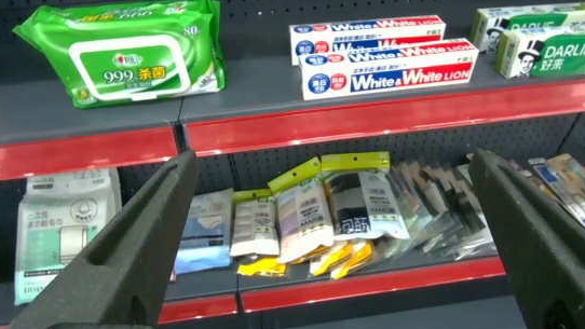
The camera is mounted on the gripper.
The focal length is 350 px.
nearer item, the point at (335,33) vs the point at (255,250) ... the point at (335,33)
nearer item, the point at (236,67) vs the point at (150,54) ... the point at (150,54)
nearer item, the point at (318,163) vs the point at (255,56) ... the point at (255,56)
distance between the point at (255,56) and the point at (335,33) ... 126 millimetres
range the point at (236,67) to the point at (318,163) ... 346 millimetres
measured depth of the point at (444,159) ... 893 millimetres
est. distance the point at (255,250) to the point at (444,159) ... 527 millimetres
